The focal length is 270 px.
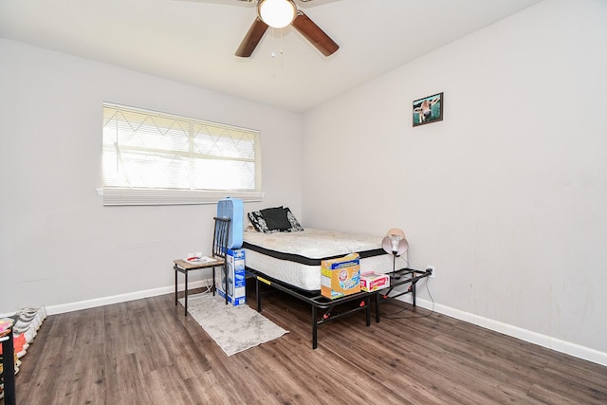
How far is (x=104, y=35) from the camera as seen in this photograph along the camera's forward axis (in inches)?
97.0

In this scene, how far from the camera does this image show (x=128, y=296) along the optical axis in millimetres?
3057

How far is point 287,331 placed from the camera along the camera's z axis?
233 cm

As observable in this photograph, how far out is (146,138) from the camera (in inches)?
129

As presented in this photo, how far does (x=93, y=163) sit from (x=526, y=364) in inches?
167

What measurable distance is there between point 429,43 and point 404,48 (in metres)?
0.23

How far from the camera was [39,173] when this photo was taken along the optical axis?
2.65m

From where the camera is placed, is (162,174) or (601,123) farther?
(162,174)

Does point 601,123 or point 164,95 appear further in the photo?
point 164,95

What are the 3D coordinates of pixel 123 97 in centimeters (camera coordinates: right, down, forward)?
(-207, -121, 309)

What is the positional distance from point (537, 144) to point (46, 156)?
445cm

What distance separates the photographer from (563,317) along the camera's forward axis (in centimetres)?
197

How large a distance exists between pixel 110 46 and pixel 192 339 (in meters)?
2.87

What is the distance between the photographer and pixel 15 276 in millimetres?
2535

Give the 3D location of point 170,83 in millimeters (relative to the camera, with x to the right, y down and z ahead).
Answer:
(-1685, -1499, 3393)

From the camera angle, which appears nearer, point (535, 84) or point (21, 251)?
point (535, 84)

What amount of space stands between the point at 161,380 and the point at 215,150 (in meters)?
2.86

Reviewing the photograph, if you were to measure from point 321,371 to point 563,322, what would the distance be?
1.82 m

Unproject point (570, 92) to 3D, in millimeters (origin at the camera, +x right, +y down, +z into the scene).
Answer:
(1951, -804, 1960)

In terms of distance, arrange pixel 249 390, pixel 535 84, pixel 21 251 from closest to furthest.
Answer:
pixel 249 390 → pixel 535 84 → pixel 21 251

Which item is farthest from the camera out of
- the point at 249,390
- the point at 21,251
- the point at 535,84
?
the point at 21,251

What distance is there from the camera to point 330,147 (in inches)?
160

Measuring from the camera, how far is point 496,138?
2.32m
